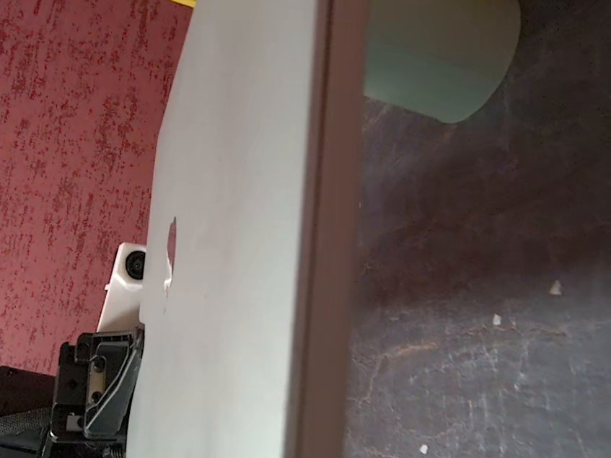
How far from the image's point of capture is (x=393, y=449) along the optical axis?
0.43 m

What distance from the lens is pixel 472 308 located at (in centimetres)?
38.1

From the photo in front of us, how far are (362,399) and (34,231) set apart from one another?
1.783ft

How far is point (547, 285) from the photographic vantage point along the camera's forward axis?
328mm

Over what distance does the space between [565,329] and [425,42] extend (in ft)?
0.66

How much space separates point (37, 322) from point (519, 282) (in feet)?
2.16

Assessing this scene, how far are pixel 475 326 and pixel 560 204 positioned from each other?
0.320 ft

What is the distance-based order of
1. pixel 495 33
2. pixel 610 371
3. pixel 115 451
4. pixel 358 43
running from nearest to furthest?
pixel 358 43 → pixel 610 371 → pixel 115 451 → pixel 495 33

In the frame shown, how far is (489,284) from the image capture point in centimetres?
36.9

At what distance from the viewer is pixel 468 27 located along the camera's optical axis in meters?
0.38

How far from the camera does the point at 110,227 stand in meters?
0.75

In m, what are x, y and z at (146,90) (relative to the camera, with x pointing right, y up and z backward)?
(-0.274, 0.219, -0.792)

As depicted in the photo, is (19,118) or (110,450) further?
(19,118)

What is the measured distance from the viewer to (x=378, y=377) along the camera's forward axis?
18.40 inches

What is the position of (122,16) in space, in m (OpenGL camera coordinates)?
(-0.314, 0.336, -0.786)

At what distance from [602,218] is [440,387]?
161 millimetres

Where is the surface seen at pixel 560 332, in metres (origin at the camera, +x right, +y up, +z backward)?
(0.147, -0.057, -0.314)

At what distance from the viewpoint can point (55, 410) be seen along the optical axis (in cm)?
31.7

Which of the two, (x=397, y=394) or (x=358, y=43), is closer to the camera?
(x=358, y=43)

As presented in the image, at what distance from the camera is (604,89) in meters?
0.32

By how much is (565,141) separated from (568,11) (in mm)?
86

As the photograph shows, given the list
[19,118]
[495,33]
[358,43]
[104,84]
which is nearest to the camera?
[358,43]

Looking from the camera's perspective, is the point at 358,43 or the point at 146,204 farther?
the point at 146,204
